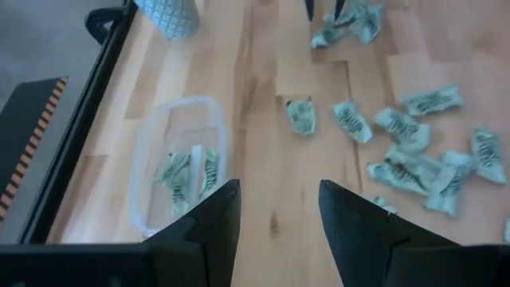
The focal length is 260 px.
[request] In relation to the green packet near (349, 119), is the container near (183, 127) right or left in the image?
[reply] left
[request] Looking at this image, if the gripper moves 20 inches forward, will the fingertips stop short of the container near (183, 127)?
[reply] nope
